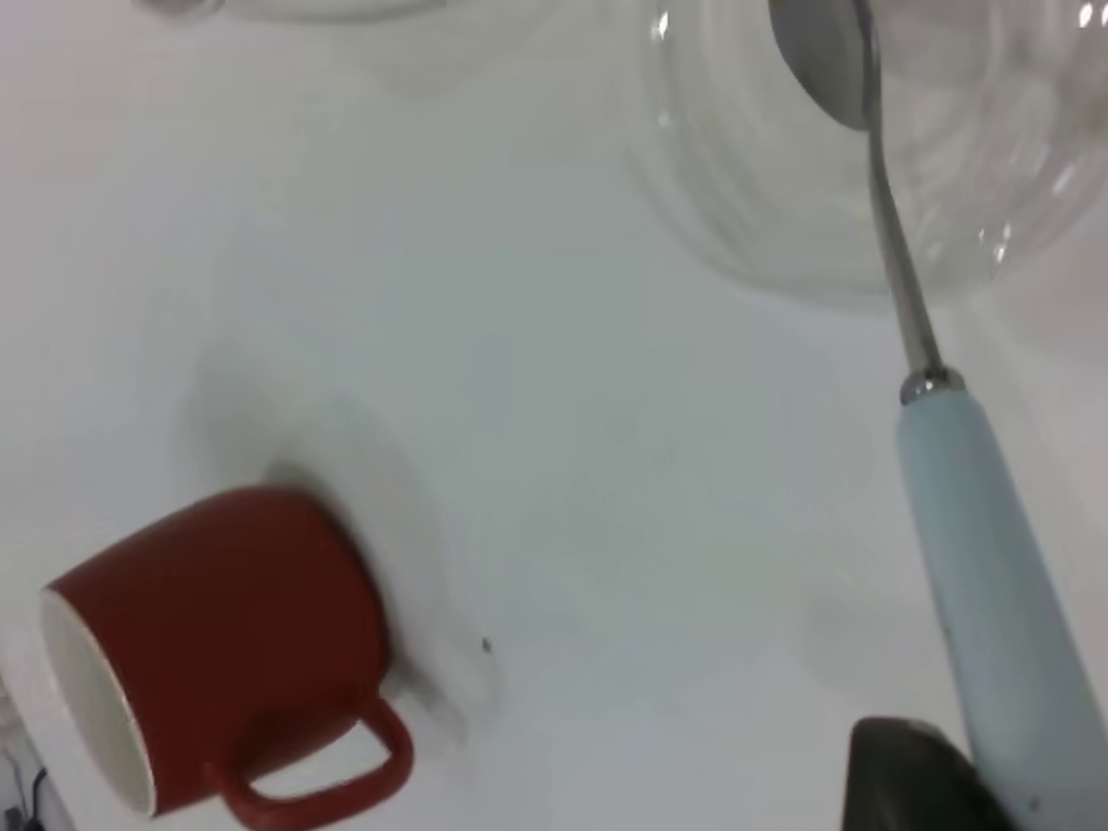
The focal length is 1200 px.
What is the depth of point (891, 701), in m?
0.245
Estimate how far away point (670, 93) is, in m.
0.233
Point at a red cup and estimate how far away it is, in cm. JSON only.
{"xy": [218, 646], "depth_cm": 35.8}
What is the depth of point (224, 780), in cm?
35.5
